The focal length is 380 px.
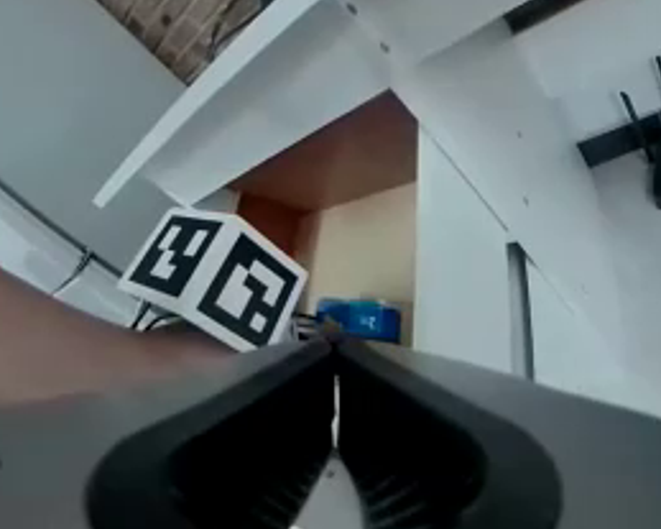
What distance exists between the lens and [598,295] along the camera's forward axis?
1.687 ft

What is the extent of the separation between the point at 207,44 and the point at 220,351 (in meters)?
0.906

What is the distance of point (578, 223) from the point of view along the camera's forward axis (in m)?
0.498

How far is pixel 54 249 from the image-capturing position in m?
0.647

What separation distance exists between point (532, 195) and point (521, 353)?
0.508ft

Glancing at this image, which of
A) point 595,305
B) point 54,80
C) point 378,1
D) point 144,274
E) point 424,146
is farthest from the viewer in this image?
point 54,80

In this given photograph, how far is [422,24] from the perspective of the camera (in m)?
0.187

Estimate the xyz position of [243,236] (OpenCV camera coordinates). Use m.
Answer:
(-0.048, -0.015, 0.213)

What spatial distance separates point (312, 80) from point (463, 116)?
12.4 cm

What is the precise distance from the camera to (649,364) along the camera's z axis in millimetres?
566

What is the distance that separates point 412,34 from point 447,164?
4.23 inches

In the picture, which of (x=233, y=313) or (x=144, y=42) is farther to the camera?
(x=144, y=42)

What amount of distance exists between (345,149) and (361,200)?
0.109 meters

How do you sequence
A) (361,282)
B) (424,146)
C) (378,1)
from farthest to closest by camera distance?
(361,282)
(424,146)
(378,1)

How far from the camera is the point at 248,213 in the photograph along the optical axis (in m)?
0.481

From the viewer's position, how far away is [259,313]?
218 millimetres

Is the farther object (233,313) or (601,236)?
(601,236)

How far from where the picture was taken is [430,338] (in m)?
0.232

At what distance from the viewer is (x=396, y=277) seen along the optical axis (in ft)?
1.259

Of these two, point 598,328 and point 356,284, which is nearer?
point 356,284

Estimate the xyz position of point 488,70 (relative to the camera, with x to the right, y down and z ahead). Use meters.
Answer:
(0.177, -0.206, 0.366)

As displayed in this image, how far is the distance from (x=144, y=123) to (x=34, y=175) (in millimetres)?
278

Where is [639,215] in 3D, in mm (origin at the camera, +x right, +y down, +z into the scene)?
(624, -64, 656)
